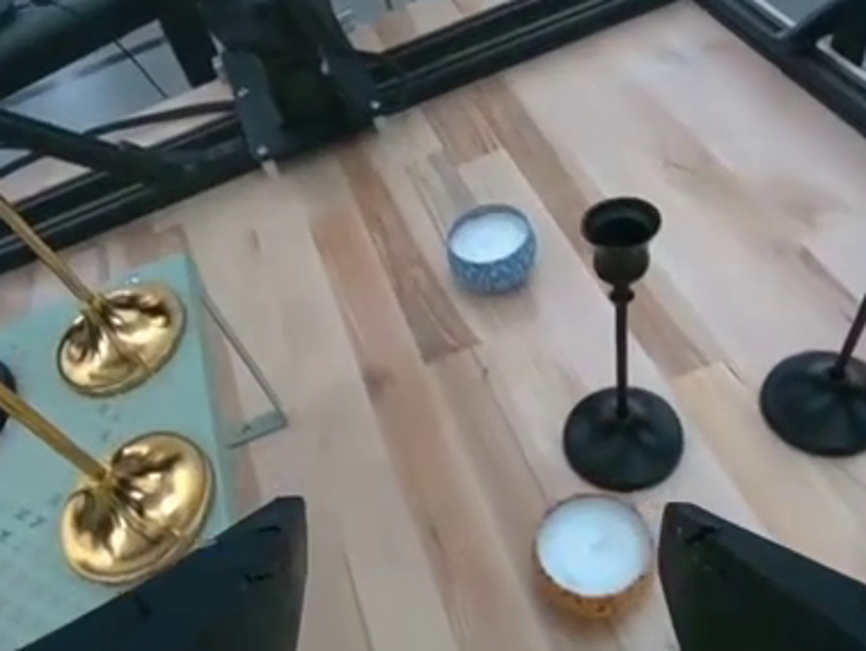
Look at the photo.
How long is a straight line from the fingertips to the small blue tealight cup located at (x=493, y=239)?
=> around 42.3 centimetres
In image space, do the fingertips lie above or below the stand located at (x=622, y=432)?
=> below
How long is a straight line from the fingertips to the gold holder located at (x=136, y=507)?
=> around 21.2 centimetres
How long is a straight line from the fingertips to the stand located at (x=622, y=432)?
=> around 33.2 centimetres
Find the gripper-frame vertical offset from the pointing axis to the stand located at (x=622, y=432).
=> down by 10.8 centimetres
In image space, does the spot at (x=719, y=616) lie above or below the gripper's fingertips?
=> below
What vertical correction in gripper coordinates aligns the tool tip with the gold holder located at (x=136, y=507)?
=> down by 8.1 centimetres
